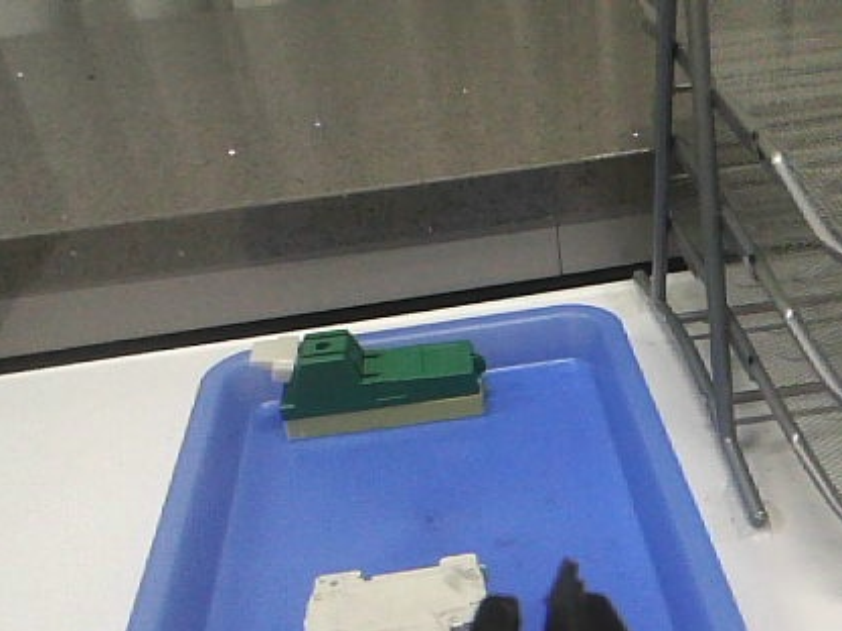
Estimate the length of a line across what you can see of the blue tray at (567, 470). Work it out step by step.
Real size ~ 25.6 cm
Opposite edges: (142, 583), (684, 487)
Size in the image = sqrt((684 - 142)**2 + (583 - 487)**2) = 550 px
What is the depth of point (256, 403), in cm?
61.6
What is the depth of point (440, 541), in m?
0.505
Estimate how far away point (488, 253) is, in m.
0.703
